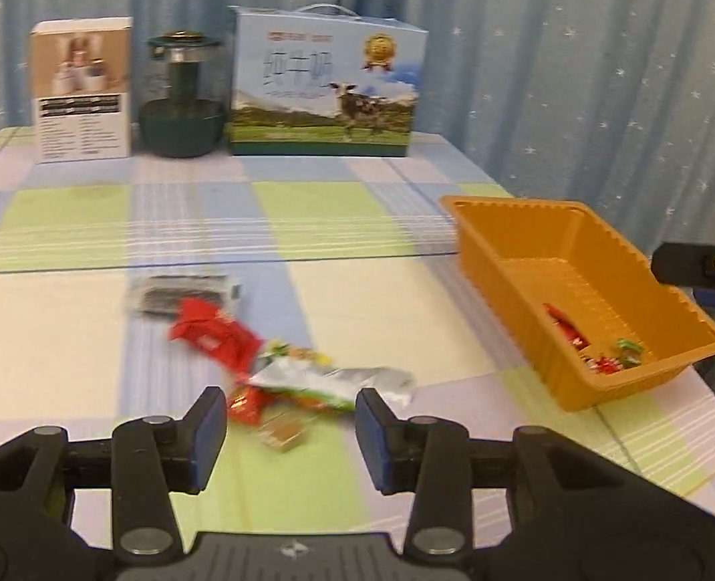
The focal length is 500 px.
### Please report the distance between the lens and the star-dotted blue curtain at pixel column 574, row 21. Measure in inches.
~31.6 in

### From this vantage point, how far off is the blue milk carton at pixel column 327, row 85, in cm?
~64.9 cm

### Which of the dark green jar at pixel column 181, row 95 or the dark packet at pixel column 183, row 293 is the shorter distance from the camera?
the dark packet

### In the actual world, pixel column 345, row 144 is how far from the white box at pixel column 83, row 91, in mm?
~375 mm

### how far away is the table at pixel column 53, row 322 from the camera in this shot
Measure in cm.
~34.5 cm

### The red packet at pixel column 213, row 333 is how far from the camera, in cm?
~34.5 cm

